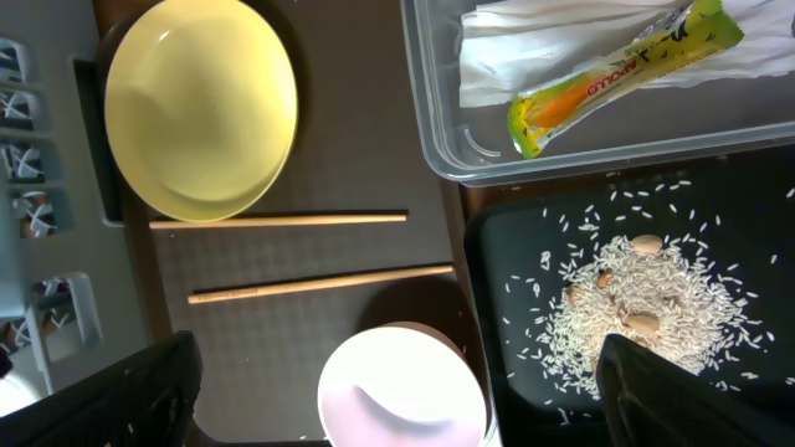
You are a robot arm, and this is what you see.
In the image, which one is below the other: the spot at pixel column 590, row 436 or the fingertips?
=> the spot at pixel column 590, row 436
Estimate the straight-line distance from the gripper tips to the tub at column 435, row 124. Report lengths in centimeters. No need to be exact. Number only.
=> 15
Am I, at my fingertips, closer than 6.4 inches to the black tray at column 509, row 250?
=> nope
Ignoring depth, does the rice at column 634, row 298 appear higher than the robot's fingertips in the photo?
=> yep
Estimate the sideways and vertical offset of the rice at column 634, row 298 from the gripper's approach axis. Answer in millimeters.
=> right 166, down 93
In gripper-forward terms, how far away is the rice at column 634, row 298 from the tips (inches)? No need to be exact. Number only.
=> 6
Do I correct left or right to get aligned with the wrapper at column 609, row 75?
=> right
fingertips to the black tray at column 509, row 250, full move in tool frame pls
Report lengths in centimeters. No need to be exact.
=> right 8, down 7, forward 19
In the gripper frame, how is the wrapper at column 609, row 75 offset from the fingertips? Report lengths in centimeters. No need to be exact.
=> right 13, up 5, forward 19
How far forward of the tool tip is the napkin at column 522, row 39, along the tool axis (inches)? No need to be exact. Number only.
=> 8
